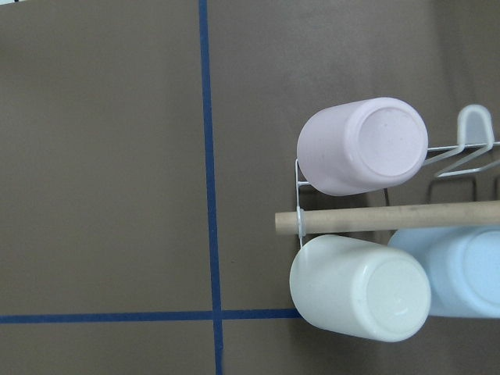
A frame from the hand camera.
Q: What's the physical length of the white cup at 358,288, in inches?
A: 4.0 in
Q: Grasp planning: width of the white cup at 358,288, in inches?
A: 2.4 in
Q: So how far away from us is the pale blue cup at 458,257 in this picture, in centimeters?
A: 21.2 cm
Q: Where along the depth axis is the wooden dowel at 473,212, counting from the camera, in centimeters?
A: 20.0 cm
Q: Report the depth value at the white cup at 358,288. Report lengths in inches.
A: 8.5 in
